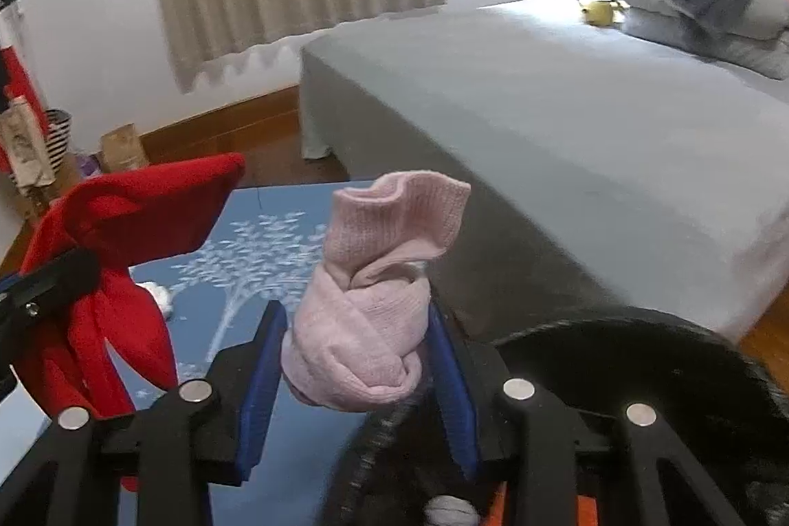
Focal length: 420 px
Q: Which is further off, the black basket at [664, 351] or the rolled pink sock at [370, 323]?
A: The black basket
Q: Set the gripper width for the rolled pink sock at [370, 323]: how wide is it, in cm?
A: 3.4 centimeters
